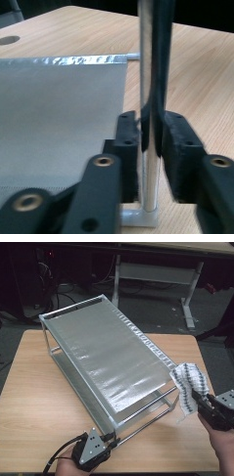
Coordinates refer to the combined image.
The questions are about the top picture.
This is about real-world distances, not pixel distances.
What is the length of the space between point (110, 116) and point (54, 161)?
8.1 centimetres

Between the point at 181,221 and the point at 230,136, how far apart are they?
10.5 cm

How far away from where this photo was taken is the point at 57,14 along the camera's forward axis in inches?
22.42

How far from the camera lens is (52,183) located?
190 mm

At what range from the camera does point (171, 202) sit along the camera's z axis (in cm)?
16.7

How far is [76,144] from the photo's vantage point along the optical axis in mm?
222

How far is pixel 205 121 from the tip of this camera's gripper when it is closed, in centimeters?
14.3

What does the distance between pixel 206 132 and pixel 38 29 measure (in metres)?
0.443

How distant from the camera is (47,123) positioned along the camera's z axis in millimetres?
251

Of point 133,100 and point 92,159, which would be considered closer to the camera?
point 92,159

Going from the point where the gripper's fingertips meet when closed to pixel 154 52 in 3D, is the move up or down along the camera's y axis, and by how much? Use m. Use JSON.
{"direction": "up", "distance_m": 0.028}

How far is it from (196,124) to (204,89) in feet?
0.233

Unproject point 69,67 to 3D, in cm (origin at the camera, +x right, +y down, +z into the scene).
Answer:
(-7.6, -8.0, 34.7)

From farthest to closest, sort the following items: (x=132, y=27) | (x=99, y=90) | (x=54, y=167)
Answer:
1. (x=132, y=27)
2. (x=99, y=90)
3. (x=54, y=167)

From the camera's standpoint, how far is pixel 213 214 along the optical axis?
6.2 cm

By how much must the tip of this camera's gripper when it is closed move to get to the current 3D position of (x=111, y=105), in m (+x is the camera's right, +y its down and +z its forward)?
(-0.023, -0.021, 0.152)

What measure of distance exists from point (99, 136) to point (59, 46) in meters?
0.258

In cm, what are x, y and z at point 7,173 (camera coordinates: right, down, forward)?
(-10.3, 5.3, 20.3)

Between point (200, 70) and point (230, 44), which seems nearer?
point (200, 70)

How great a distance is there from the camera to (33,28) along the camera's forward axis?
0.497 metres

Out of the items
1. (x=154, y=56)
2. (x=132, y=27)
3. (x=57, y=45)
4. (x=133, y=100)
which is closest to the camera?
(x=154, y=56)

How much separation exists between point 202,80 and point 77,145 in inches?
7.54

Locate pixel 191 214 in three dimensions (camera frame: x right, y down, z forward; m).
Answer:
(0.057, 0.074, 0.158)

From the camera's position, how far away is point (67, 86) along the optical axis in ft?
1.003

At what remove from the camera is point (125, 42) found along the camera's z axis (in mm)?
400

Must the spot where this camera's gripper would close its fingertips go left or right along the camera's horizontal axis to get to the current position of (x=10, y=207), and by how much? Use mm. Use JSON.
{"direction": "left", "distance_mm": 44}

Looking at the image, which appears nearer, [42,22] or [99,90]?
[99,90]
